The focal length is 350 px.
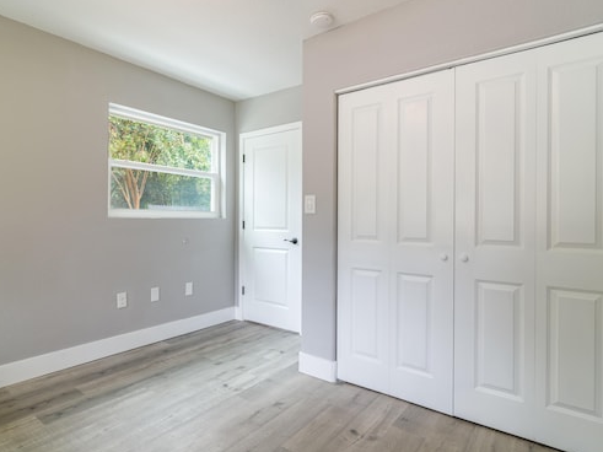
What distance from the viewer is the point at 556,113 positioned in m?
1.79

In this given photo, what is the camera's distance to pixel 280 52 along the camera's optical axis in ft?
8.88

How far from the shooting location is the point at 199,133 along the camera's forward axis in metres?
3.54

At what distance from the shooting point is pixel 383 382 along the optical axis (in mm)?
2302

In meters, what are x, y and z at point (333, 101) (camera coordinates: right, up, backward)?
(0.21, 0.86, -2.41)

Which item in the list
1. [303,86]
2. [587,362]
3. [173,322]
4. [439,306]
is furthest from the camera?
[173,322]

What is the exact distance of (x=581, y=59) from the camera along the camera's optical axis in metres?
1.73

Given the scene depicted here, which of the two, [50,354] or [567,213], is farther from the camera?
[50,354]

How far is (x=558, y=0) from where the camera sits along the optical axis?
1.74 metres

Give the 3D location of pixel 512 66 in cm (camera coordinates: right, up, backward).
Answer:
(106, 81, -188)

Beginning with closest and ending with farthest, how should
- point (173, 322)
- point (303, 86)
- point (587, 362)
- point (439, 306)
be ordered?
point (587, 362), point (439, 306), point (303, 86), point (173, 322)

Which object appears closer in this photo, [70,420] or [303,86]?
[70,420]

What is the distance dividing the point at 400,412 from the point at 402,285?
2.36 feet

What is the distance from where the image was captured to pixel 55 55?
234 cm

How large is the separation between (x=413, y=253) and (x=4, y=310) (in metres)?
2.63

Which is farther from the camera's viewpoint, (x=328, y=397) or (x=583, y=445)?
(x=328, y=397)

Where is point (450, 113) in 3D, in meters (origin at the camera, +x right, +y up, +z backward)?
(0.83, 0.64, -2.05)

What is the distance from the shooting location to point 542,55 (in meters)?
1.81

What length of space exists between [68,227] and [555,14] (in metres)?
3.16

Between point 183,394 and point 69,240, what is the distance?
1.39 meters

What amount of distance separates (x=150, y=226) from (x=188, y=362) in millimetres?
1201

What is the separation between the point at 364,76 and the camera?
228cm

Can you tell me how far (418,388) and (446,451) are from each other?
0.42 m
